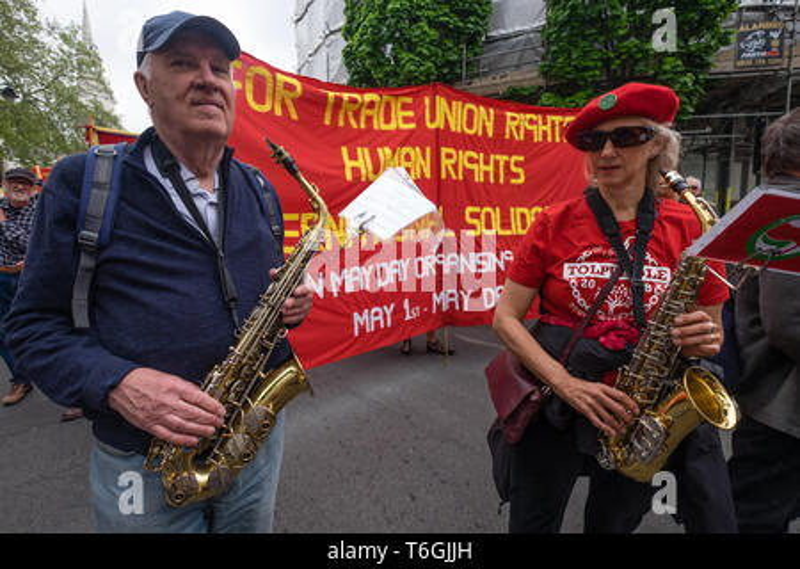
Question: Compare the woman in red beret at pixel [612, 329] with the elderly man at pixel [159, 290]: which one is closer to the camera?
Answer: The elderly man

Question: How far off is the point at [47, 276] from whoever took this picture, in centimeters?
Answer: 74.2 cm

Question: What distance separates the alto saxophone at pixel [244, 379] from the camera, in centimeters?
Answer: 92.7 cm

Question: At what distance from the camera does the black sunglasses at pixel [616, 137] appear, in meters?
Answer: 0.987 m

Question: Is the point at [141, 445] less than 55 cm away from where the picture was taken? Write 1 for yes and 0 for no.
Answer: 0

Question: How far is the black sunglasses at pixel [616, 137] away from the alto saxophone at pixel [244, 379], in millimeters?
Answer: 918 mm

